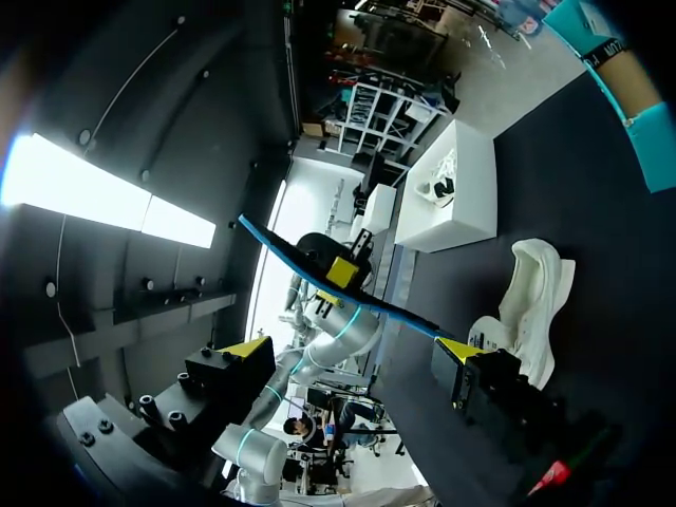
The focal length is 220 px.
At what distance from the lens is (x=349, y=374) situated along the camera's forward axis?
6.711ft

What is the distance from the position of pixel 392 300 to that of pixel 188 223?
74.31 inches

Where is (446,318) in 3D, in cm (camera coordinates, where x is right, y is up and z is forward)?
(26.8, -17.0, 59.2)

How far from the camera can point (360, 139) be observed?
4022mm

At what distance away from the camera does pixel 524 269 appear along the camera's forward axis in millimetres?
282

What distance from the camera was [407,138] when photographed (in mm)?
3790

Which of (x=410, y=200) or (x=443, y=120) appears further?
(x=443, y=120)

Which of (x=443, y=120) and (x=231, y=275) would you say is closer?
(x=443, y=120)

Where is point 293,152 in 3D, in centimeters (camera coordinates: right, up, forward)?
(-143.8, 252.8, 466.0)

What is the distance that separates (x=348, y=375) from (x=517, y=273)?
211.1cm

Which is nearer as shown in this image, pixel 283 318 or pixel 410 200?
pixel 410 200

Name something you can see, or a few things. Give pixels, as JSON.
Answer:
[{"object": "shoe", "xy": [528, 306]}, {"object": "insole", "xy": [301, 263]}]

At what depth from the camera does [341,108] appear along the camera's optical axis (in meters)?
3.073

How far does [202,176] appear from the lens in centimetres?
273.1

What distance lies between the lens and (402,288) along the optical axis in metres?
0.996

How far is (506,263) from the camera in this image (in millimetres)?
403

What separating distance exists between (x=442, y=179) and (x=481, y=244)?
0.259m

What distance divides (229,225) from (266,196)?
1.042 m
